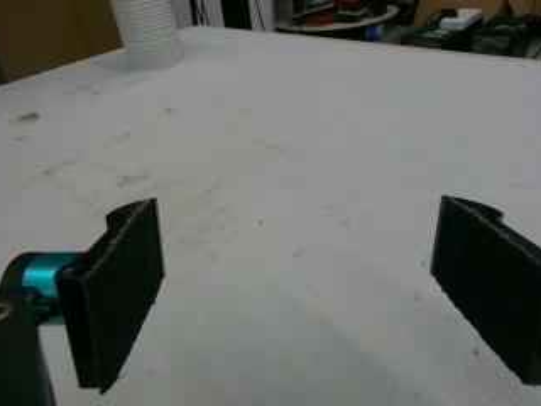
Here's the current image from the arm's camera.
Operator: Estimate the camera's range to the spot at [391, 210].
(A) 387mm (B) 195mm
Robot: B
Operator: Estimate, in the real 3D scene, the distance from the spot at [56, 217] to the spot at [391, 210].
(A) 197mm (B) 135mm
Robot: A
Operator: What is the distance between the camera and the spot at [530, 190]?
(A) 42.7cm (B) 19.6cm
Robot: B
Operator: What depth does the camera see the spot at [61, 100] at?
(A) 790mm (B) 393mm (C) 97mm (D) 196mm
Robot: B
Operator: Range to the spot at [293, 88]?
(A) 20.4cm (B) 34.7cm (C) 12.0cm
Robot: B
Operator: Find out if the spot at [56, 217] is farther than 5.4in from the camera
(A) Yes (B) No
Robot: A
